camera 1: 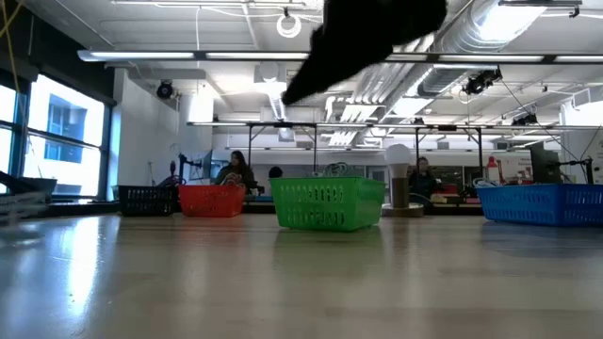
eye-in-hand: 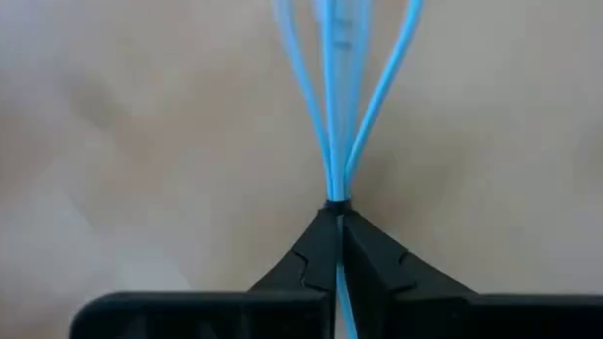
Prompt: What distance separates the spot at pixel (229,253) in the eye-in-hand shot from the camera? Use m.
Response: 0.122 metres

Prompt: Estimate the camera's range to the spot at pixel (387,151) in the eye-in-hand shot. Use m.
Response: 0.113 metres

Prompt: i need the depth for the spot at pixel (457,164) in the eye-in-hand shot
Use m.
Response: 0.111 metres

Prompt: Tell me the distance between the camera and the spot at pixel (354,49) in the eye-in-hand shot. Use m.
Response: 0.112 metres

